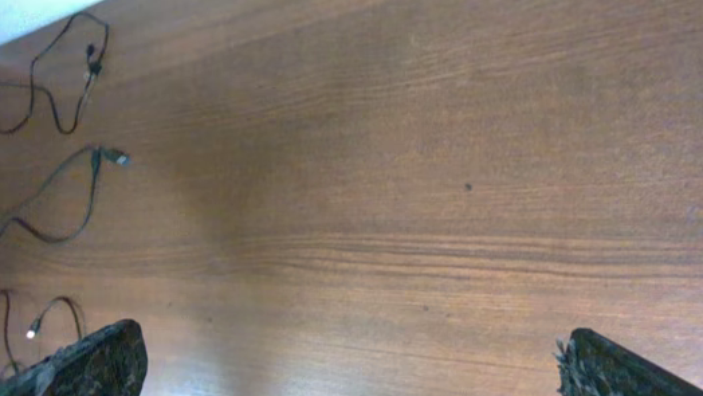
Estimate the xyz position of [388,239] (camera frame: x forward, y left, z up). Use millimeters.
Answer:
(402, -34, -38)

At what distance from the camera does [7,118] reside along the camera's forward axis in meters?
0.776

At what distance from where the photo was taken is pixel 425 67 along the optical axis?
0.406 meters

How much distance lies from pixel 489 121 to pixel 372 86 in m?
0.123

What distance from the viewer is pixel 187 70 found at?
0.566m

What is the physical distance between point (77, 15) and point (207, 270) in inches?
20.59

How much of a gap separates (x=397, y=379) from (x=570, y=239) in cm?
18.7

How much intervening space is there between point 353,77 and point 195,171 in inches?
9.14

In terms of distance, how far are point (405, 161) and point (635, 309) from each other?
21.3 cm

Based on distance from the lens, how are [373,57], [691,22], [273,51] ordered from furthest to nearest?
[273,51]
[373,57]
[691,22]

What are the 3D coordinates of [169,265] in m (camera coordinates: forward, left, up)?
(0.534, 0.221, -0.081)

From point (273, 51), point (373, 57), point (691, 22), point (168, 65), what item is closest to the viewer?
point (691, 22)

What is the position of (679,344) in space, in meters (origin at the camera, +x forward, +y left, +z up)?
(0.292, -0.223, -0.099)

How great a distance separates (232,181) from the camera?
0.503 meters

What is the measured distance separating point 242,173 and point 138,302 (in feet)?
0.723

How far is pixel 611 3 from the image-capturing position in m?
0.337

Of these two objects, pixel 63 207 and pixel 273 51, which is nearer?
pixel 273 51

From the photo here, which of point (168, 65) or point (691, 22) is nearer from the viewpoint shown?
point (691, 22)

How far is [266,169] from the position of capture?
0.482 metres

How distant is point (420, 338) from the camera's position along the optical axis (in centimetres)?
37.8

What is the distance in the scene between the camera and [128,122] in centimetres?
61.0

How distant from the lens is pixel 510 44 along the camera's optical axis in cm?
37.1

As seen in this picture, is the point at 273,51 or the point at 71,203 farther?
the point at 71,203
